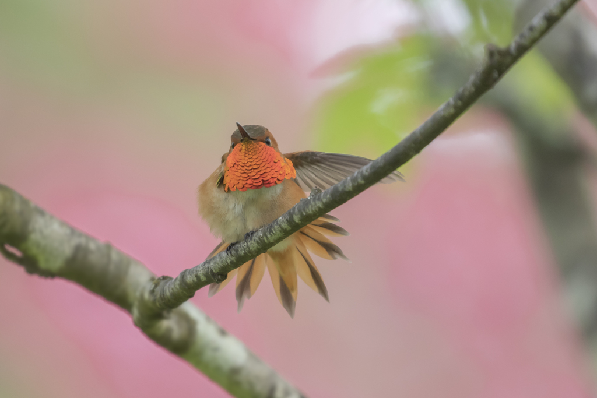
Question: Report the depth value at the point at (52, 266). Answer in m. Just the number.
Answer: 0.248

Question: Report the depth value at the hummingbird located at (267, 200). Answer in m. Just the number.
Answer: 0.245

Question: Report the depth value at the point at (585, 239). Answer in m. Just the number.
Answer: 0.295

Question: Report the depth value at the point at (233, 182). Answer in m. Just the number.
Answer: 0.236

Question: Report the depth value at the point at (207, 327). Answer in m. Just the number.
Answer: 0.278

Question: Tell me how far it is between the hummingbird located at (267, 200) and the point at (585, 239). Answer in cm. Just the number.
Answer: 13.4

